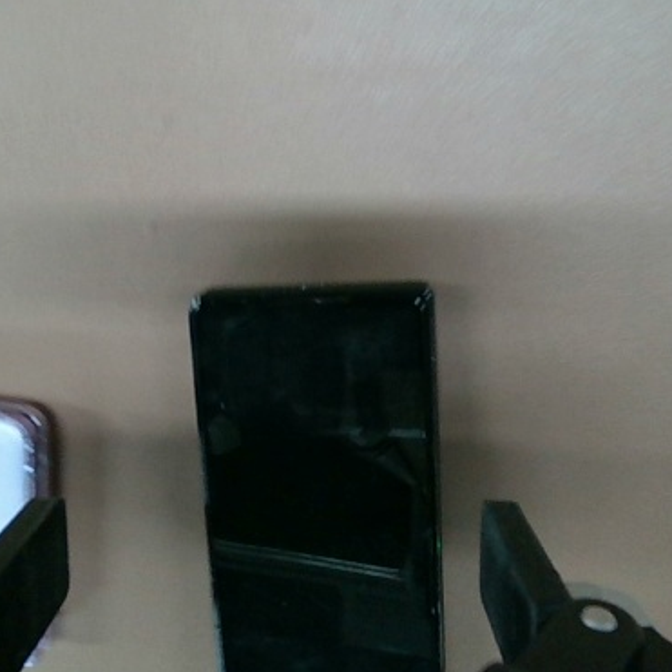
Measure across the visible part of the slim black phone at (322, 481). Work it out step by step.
True size ≈ 6.6 cm
Edges: (203, 486), (438, 478)
Apparent size = √((438 − 203)² + (486 − 478)²) = 235 px
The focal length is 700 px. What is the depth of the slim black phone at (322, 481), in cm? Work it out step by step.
Depth = focal length × true size / apparent size = 700 × 6.6 / 235 = 19.7 cm
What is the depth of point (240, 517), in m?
0.199
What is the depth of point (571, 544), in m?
0.209
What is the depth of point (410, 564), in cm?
19.3
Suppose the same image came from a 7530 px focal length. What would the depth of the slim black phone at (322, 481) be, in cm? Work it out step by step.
Depth = focal length × true size / apparent size = 7530 × 6.6 / 235 = 211.5 cm
